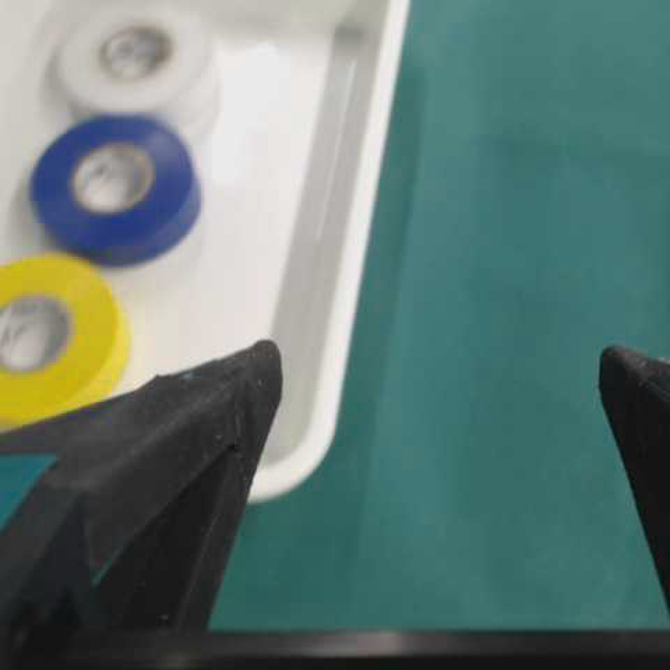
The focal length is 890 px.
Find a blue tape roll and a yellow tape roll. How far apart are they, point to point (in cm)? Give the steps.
Blue tape roll: pixel (116, 194), depth ≈ 42.9 cm
Yellow tape roll: pixel (63, 327), depth ≈ 40.3 cm
Offset across the image ≈ 6.6 cm
Depth offset = 42.9 - 40.3 = 2.6 cm
Distance = √(offset across the image² + depth offset²) = √(6.6² + 2.6²) = 7.1 cm
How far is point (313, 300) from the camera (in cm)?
41.2
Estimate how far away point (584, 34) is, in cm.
49.3
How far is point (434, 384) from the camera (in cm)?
40.1
